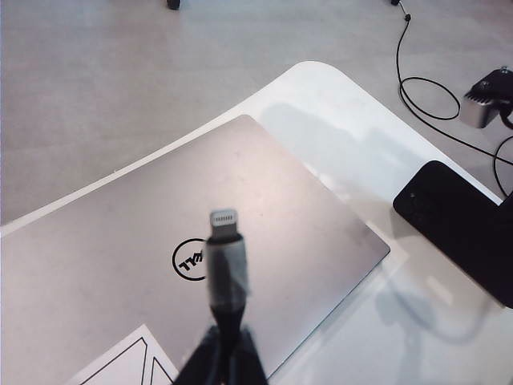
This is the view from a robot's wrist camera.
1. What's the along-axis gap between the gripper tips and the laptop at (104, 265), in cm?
~17.4 centimeters
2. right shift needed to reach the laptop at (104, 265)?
no
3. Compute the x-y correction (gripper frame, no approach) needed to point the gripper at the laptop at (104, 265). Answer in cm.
left by 12.6 centimeters / down by 12.2 centimeters
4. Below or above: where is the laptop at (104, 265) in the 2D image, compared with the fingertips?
above
